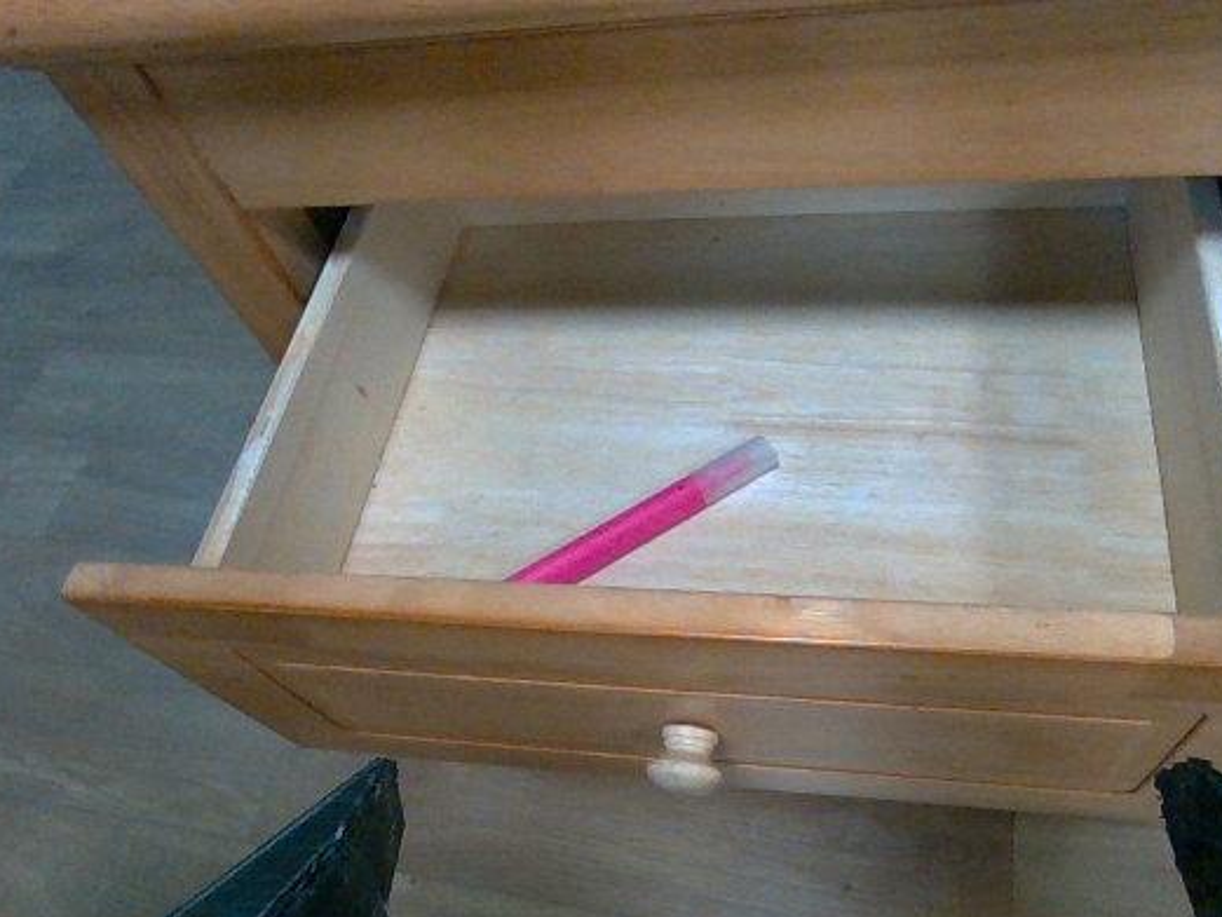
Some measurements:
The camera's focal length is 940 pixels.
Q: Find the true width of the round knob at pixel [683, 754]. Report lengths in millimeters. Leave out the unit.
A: 20
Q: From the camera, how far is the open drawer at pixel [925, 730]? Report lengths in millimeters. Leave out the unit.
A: 277
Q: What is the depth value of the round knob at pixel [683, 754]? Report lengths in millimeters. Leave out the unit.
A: 296
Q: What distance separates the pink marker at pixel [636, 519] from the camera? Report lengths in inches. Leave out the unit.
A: 14.8
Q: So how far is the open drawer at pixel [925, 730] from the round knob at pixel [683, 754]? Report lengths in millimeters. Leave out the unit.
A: 75
